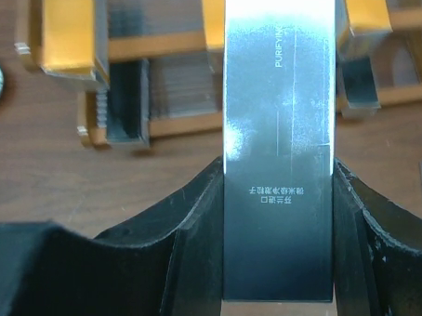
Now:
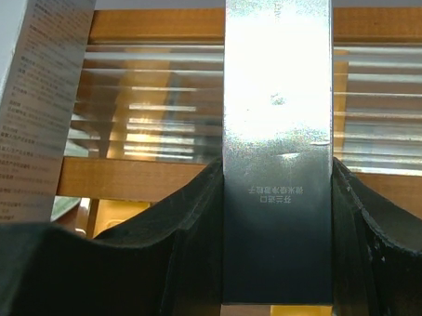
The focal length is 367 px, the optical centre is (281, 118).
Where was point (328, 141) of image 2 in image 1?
moved
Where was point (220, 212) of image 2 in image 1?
on the gripper
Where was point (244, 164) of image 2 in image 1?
moved
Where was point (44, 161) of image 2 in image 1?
out of view
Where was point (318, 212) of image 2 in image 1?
moved
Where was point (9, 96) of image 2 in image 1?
out of view
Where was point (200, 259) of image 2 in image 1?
on the gripper
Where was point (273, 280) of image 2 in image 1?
moved
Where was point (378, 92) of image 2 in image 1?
out of view
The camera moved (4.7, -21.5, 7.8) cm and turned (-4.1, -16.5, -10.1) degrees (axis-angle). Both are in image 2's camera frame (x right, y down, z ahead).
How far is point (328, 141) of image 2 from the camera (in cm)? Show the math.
Same point in image 1: it moved, so can't triangulate
Depth by eye ≈ 12.4 cm
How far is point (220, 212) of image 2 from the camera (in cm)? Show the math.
Same point in image 1: it moves with the camera, so can't triangulate
Depth by eye ≈ 10.4 cm
